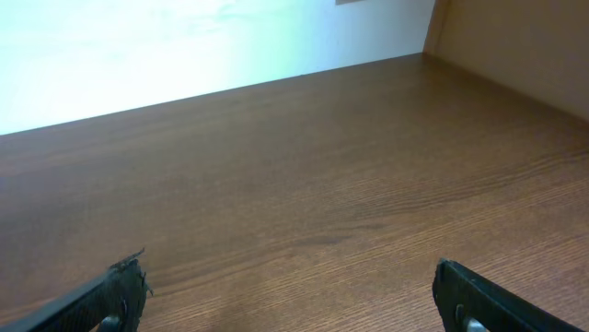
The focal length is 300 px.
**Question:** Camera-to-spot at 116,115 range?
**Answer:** 21.6 inches

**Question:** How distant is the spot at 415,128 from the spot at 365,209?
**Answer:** 7.4 inches

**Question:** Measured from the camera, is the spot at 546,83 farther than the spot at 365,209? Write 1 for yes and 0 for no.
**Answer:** 1

